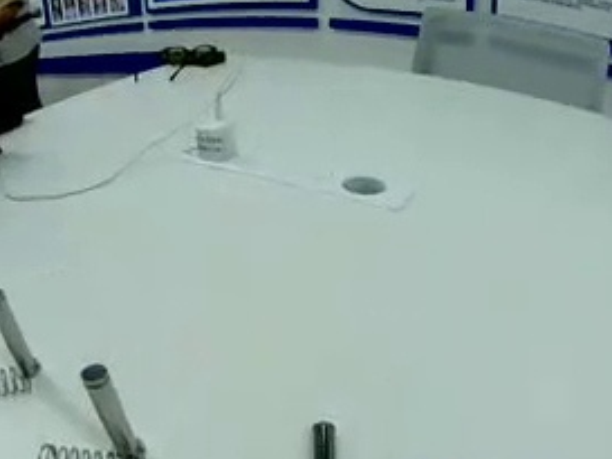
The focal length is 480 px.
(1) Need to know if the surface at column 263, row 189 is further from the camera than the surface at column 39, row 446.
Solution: yes
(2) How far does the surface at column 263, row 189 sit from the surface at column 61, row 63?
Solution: 3.779 m
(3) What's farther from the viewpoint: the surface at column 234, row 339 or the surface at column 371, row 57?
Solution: the surface at column 371, row 57
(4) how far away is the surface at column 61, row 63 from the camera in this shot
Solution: 3.372 m
